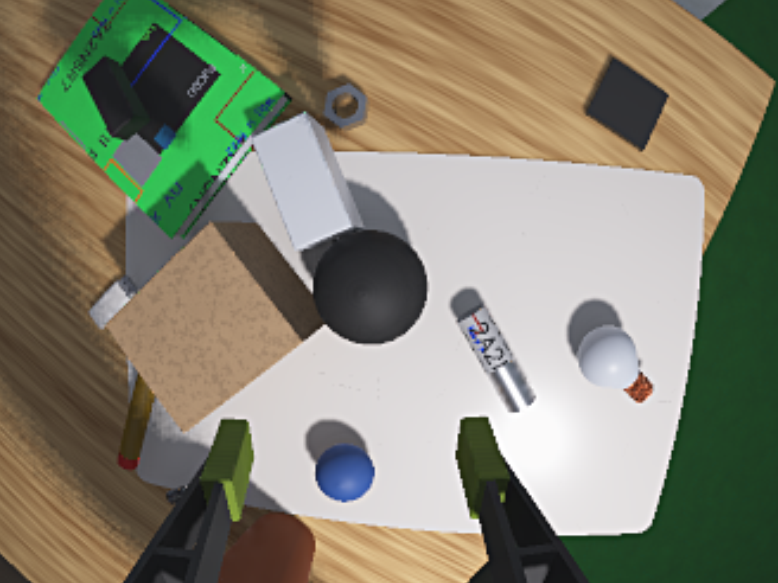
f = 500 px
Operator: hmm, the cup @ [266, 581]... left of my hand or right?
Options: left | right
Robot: left
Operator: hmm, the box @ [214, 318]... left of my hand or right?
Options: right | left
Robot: left
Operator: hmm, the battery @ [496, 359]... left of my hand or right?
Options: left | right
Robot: right
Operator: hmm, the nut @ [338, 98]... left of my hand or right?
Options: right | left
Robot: left
